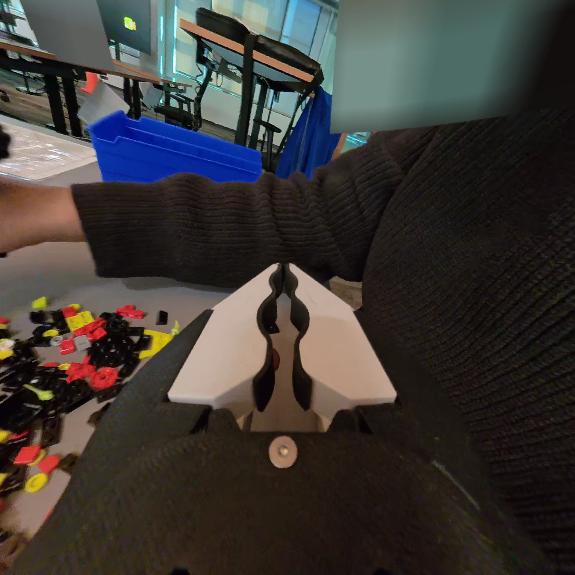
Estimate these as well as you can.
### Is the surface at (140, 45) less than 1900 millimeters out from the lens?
No.

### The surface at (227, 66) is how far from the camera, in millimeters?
1546 millimeters.

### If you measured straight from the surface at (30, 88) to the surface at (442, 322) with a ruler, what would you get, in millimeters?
5600 millimeters.

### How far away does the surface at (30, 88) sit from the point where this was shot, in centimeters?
335.1 centimeters.

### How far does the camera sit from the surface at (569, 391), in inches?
4.8 inches.

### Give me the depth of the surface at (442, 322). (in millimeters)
188 millimeters.

